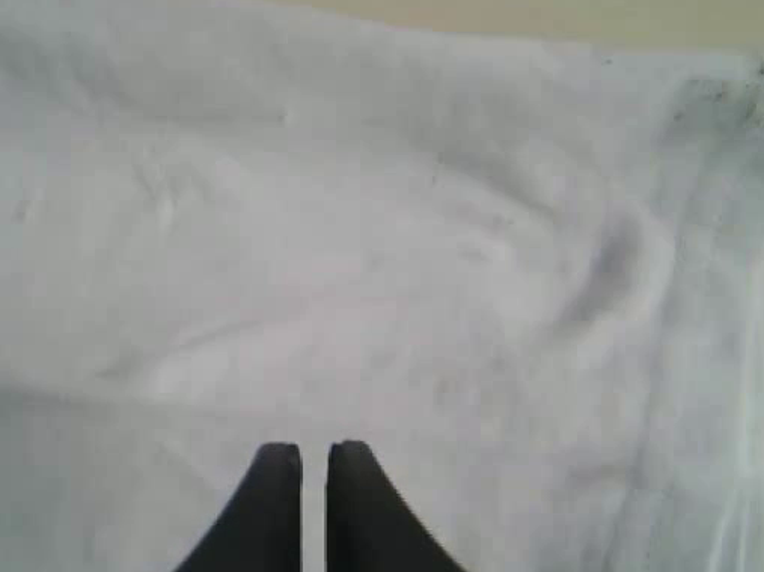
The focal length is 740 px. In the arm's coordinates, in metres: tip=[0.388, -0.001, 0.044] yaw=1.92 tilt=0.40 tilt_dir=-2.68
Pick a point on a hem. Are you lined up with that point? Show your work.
Hem: pixel (734, 337)
Spot straight below the gripper: (322, 440)
Gap right in the image ≈ 0.099 m
Gap up in the image ≈ 0.028 m
Image right, in the arm's axes = (cos(yaw), sin(yaw)) = (cos(1.92), sin(1.92)) = (-0.342, 0.940)
Image up, in the arm's axes = (-sin(yaw), cos(yaw)) = (-0.940, -0.342)
Move = gap right × image right + gap up × image up = 0.099 × (-0.342, 0.940) + 0.028 × (-0.940, -0.342) = (-0.060, 0.083) m
Goal = tip + move = (0.388, -0.001) + (-0.060, 0.083) = (0.328, 0.082) m
Distance to move = √((-0.060)² + 0.083²) = 0.102 m
Lined up (within 0.02 m)? 0.102 ≥ 0.02, so no
